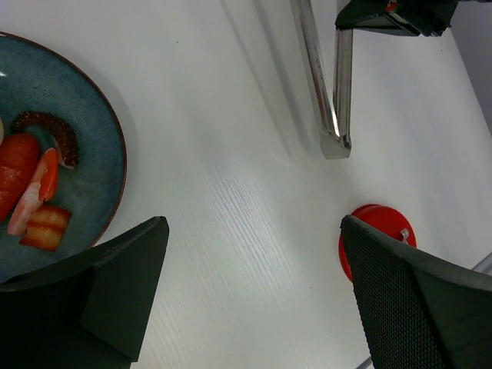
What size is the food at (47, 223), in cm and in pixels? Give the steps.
Actual span ≈ 3.3 cm
Endpoints: (38, 247), (54, 207)
Apparent span = √((54 - 38)² + (247 - 207)²) = 43 px
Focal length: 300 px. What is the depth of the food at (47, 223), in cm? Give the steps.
Depth = focal length × actual span / apparent span = 300 × 3.3 / 43 = 23.0 cm
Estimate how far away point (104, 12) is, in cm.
29.4
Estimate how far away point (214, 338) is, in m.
0.304
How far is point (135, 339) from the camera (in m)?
0.113
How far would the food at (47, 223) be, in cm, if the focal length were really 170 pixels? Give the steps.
Depth = focal length × actual span / apparent span = 170 × 3.3 / 43 = 13.0 cm
